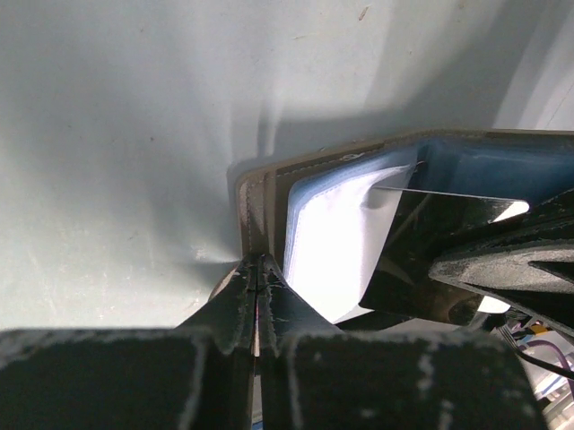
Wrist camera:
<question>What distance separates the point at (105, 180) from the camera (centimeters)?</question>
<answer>10.5 centimeters</answer>
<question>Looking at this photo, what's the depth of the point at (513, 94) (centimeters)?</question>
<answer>17.3 centimeters</answer>
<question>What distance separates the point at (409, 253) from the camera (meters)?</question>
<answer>0.174 meters</answer>
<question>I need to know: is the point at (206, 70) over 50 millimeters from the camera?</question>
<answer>yes</answer>
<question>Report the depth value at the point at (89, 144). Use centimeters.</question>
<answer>9.7 centimeters</answer>
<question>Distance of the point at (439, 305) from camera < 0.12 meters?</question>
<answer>no</answer>
